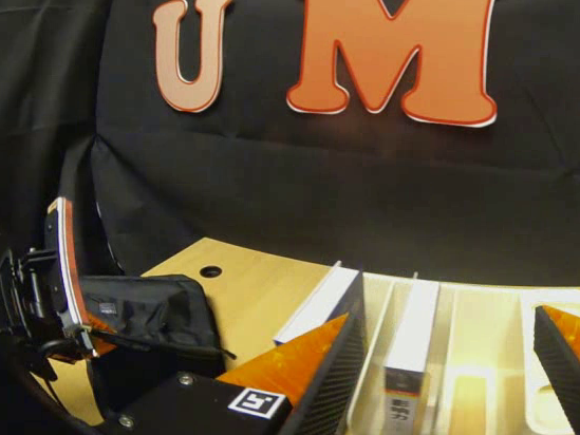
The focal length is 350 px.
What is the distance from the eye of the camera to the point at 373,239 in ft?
2.22

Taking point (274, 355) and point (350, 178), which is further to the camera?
point (350, 178)

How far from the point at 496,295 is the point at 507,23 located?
1.468 ft

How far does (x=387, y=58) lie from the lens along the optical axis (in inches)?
18.04

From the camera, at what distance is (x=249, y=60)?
59.5cm

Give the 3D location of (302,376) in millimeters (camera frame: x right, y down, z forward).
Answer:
(-2, 64, 111)

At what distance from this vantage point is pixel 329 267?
2.563ft

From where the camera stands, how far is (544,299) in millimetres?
324

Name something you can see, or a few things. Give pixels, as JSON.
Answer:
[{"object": "bookshelf", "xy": [493, 422]}]

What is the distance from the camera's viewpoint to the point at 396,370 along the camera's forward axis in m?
0.23

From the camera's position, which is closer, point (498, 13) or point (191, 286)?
point (498, 13)

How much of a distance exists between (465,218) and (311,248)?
0.35 m

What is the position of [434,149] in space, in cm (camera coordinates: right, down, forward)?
(23.5, -12.7, 50.8)

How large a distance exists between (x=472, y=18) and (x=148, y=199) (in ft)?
3.36

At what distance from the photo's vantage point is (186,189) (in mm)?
894

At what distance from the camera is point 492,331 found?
0.40 metres

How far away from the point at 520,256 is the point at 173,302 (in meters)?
0.66

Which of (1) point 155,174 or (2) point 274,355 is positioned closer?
(2) point 274,355
